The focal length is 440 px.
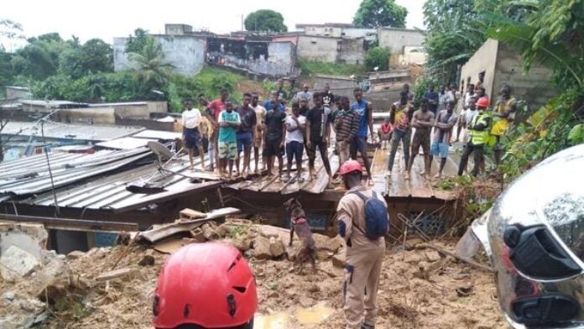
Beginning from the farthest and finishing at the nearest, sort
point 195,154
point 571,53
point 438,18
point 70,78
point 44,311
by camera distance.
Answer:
point 70,78, point 438,18, point 195,154, point 571,53, point 44,311

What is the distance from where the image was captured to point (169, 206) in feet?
28.8

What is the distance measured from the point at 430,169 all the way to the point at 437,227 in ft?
5.72

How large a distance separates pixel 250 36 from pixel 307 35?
5159 millimetres

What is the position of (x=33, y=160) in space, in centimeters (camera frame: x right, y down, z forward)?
(-778, -11, 1312)

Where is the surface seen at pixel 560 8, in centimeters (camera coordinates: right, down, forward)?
(342, -199, 556)

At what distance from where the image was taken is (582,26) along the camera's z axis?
5.79 meters

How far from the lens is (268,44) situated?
121ft

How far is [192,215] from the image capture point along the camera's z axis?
731cm

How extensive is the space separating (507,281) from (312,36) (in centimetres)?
3870

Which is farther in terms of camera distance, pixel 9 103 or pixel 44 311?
pixel 9 103

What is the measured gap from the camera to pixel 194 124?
9.50 meters

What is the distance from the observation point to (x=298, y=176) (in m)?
8.92

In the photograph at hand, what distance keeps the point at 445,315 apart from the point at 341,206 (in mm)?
1993

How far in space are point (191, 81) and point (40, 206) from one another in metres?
26.1

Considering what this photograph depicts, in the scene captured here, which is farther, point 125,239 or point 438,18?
point 438,18

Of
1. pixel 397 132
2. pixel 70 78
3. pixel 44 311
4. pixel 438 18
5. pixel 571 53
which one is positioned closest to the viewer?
pixel 44 311

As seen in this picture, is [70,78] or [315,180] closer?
[315,180]

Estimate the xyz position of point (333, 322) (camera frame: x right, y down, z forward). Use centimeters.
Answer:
(47, 180, 495)

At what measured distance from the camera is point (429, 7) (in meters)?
25.3

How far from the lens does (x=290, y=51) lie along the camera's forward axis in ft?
120

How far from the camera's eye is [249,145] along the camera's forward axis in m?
8.90

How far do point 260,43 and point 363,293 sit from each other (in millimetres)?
35135
